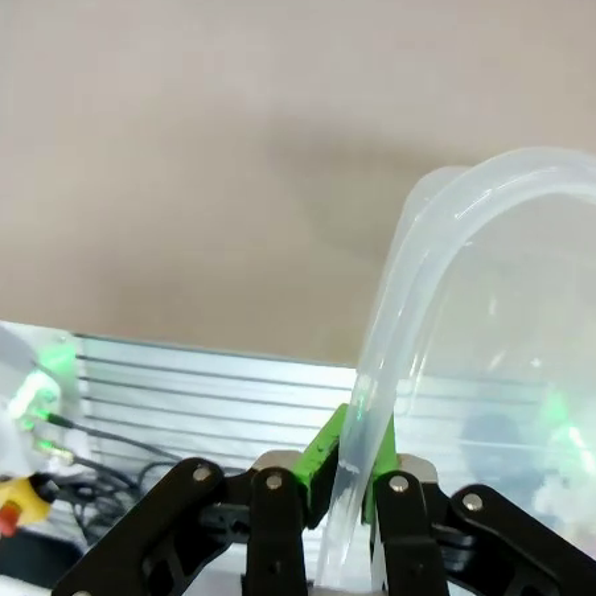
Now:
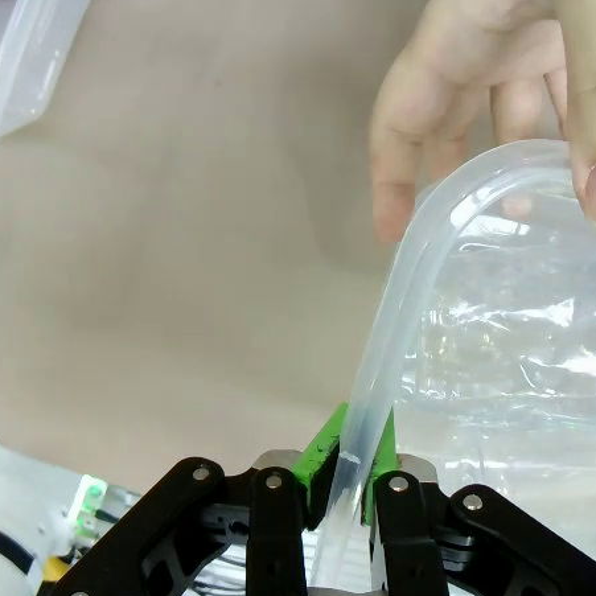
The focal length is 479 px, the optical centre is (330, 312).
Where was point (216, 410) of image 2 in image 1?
[81, 194]
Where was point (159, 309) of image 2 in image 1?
[24, 104]
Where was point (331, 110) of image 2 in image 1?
out of view
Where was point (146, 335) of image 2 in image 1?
[16, 132]
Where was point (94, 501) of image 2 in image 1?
[48, 406]
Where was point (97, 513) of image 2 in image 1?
[50, 417]
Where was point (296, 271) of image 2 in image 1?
[124, 28]
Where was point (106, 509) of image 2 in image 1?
[61, 413]
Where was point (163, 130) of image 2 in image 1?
out of view
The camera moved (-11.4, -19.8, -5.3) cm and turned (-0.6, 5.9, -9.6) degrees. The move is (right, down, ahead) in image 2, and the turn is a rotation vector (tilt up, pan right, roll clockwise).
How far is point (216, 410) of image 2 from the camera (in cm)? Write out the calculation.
Same point in image 1: (81, 194)
Lens distortion: too large to triangulate
Depth by eye ≈ 35.0 cm
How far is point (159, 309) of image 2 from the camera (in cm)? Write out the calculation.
Same point in image 1: (24, 104)
Lens distortion: too large to triangulate
Depth by eye ≈ 31.4 cm
